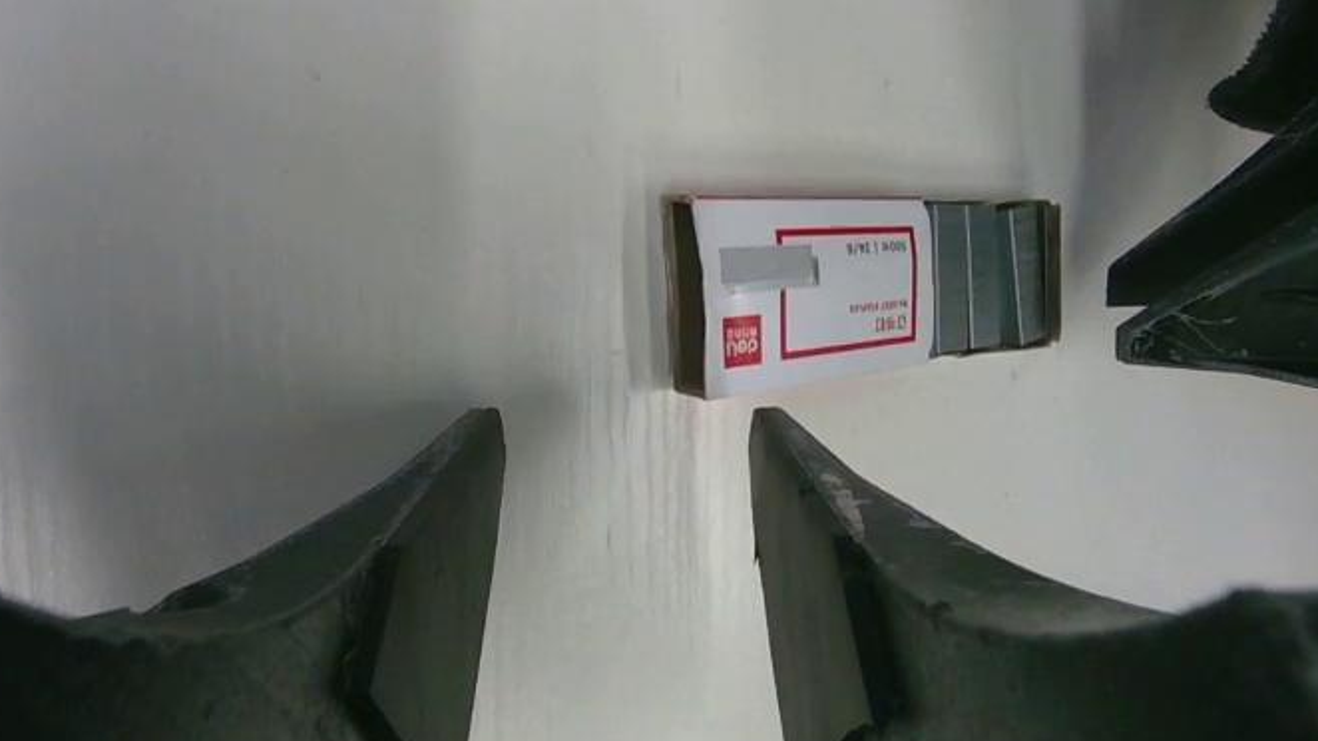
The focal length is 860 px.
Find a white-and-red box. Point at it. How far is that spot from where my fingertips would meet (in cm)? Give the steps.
Where the fingertips would meet: at (625, 427), depth ~ 14.9 cm
White-and-red box: at (801, 271), depth ~ 17.8 cm
Forward = object depth - fingertip depth = 17.8 - 14.9 = 2.9 cm
Right of the fingertips ~ 3.6 cm
Down from the fingertips ~ -2.8 cm
Straight-line distance = sqrt(forward**2 + right**2 + down**2) = sqrt(2.9**2 + 3.6**2 + (-2.8)**2) = 5.4 cm
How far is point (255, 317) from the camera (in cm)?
13.1
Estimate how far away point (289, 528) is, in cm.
13.4
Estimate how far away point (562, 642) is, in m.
0.162
